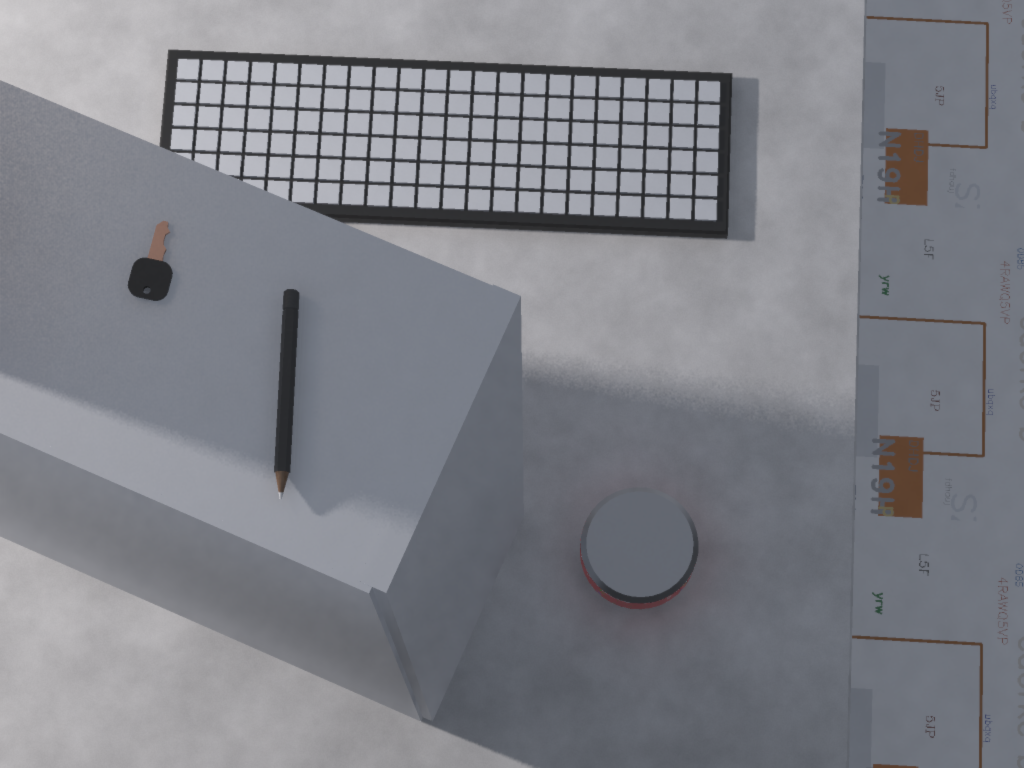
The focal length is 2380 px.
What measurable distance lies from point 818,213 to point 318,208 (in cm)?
37.9

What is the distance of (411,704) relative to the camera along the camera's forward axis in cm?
161.6

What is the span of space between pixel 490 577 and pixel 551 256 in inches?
10.32

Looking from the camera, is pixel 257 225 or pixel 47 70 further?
pixel 47 70

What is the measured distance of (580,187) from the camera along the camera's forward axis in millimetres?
1793

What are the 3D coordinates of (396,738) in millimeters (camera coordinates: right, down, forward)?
(-83, 255, 1708)

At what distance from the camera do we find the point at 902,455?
7.835 feet

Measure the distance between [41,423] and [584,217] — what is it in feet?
2.260

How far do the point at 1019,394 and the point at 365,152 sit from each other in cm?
88.7

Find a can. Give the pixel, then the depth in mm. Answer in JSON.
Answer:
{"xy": [638, 548], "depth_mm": 1706}

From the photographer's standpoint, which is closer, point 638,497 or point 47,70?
point 638,497

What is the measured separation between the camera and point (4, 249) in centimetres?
120.4

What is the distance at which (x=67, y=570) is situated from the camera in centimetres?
174.0

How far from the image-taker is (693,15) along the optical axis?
184.5 centimetres

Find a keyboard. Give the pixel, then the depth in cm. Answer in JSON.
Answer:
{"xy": [462, 140], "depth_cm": 180.6}

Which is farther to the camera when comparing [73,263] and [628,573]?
[628,573]

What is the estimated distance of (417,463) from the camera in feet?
3.853

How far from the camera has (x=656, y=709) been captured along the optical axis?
1.712m

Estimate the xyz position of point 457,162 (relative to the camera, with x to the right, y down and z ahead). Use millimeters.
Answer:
(-41, -168, 1801)
